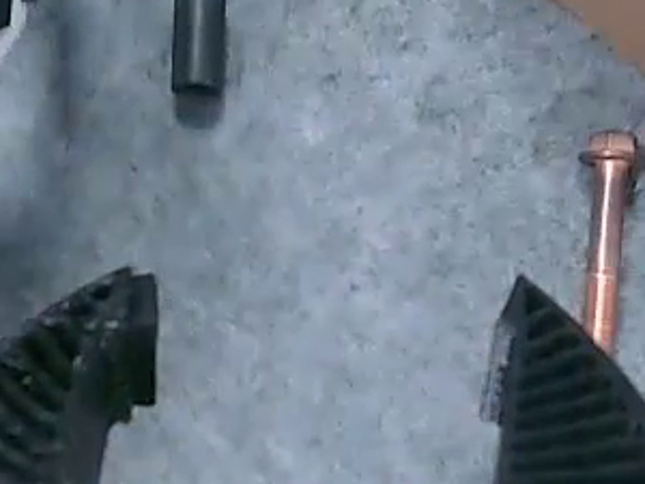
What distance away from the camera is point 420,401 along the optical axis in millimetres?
315

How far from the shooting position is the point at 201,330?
318 millimetres

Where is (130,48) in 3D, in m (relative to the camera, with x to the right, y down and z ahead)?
(-0.066, -0.067, 0.328)

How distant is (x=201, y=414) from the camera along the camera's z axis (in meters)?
0.315

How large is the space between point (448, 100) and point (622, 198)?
62 mm

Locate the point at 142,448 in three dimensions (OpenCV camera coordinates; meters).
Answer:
(-0.057, 0.066, 0.315)

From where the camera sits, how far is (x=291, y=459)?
1.027 ft

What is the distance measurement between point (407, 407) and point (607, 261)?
76 millimetres

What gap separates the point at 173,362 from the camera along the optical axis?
31.7cm

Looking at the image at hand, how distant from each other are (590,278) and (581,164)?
0.122 ft

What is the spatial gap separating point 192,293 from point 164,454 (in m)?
0.051

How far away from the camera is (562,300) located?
1.042ft

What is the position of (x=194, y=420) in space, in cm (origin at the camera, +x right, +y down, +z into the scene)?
(-4.1, 5.7, 31.5)

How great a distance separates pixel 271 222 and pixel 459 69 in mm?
80

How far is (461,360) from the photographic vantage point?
316 millimetres

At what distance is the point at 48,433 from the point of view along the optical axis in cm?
10.1

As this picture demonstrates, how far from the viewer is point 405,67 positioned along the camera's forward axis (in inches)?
12.86

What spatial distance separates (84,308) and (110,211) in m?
0.206
